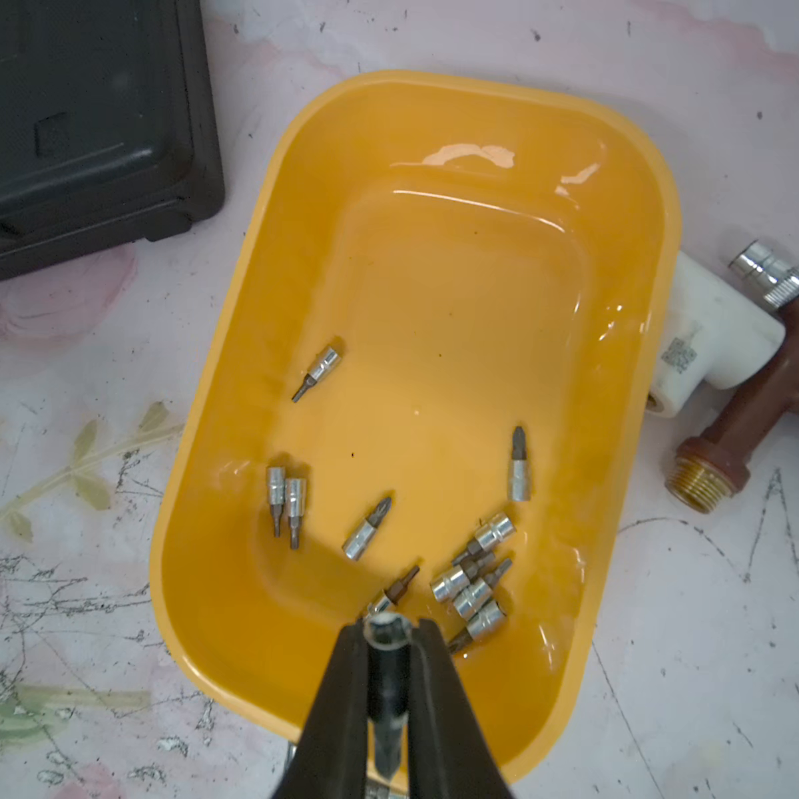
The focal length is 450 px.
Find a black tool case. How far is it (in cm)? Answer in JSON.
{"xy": [0, 134], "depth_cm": 21.9}
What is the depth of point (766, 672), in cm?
19.5
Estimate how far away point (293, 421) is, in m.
0.239
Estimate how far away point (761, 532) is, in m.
0.202
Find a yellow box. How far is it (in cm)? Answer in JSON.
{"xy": [463, 240], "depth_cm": 23.6}
